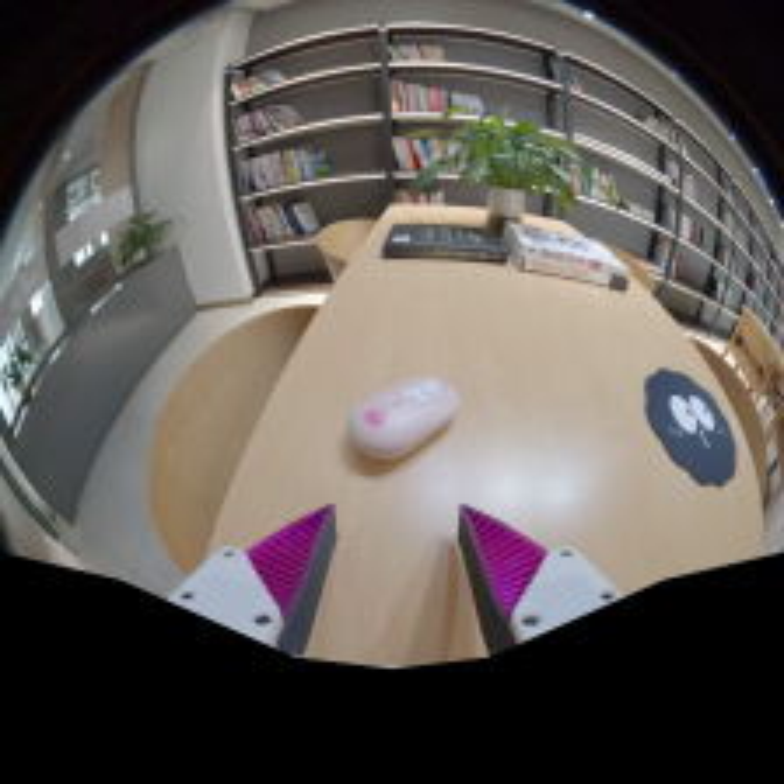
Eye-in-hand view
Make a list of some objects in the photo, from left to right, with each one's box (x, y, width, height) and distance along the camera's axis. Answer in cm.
wooden chair: [147, 304, 171, 270], 40.0 cm
white book: [294, 203, 28, 31], 186.4 cm
wooden chair: [318, 220, 56, 60], 89.4 cm
pink computer mouse: [350, 378, 108, 80], 23.8 cm
black book: [385, 224, 123, 38], 56.7 cm
green potted plant: [410, 108, 210, 123], 47.0 cm
white book: [504, 220, 126, 70], 48.9 cm
wooden chair: [606, 245, 48, 49], 70.8 cm

